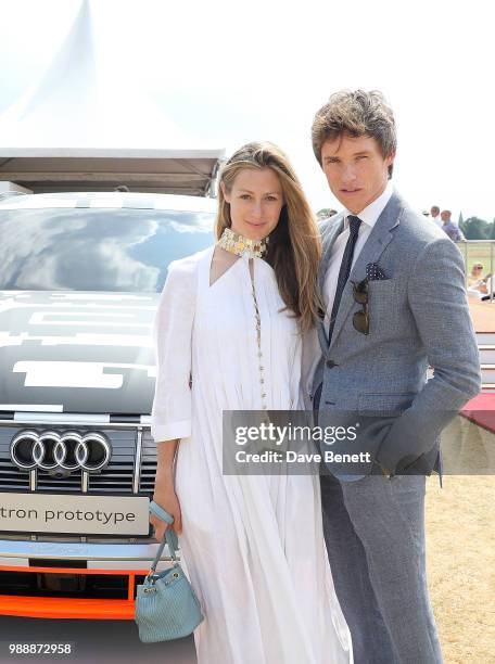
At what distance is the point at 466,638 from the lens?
3.20 m

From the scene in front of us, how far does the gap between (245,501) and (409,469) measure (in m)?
0.54

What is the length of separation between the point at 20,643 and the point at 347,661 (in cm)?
122

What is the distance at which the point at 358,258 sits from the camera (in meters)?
2.22

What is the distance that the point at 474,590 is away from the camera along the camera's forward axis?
11.9 ft

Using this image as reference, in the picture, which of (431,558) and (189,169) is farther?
(189,169)

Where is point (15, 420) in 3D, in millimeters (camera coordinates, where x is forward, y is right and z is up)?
(2814, -838, -320)

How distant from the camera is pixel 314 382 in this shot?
8.10ft

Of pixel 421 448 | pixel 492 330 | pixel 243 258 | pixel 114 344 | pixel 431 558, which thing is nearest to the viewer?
pixel 421 448

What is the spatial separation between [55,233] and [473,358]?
2.89 m

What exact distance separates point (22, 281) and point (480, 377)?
2.66 metres

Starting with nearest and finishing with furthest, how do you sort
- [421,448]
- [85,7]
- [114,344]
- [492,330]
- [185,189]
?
[421,448] → [114,344] → [492,330] → [185,189] → [85,7]

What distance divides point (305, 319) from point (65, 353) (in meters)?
1.13

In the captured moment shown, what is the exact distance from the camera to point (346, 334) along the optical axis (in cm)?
223

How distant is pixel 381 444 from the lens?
2123mm

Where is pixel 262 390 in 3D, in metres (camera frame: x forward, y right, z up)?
(2.38, 0.04, -0.18)

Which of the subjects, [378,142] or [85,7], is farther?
[85,7]

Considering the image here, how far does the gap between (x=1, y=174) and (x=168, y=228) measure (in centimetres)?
398

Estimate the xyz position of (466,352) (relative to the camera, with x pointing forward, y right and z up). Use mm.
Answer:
(2041, 574, -53)

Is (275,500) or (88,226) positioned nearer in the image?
(275,500)

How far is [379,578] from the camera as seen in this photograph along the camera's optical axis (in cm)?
228

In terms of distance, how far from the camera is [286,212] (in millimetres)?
2541

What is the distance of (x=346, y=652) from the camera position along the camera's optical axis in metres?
2.59
